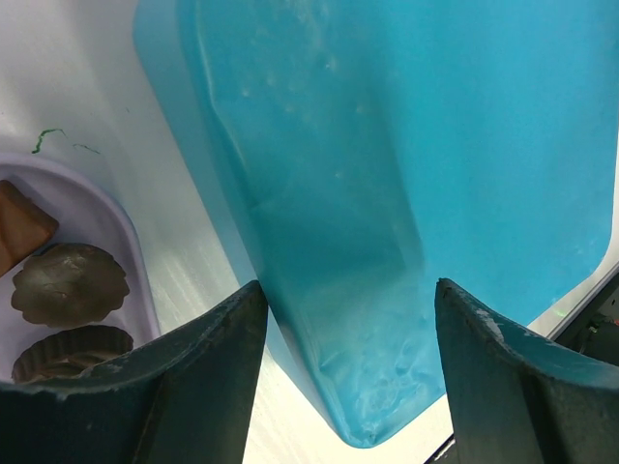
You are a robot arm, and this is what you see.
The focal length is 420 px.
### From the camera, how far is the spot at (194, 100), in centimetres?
About 10.4 centimetres

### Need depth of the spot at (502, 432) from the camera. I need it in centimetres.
About 7.7 centimetres

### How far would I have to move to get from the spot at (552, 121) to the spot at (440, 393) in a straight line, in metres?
About 0.126 metres

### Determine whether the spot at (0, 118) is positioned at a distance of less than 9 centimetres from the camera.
No

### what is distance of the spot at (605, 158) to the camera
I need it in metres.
About 0.190 metres

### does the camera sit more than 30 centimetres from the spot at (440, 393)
No

